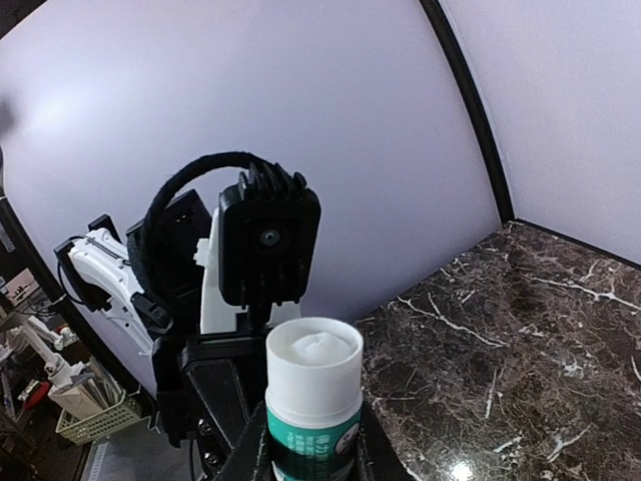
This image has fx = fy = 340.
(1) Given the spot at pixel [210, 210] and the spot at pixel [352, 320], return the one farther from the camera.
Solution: The spot at pixel [352, 320].
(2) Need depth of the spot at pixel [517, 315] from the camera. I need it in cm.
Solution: 50.2 cm.
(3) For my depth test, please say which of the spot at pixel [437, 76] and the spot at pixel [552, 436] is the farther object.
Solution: The spot at pixel [437, 76].
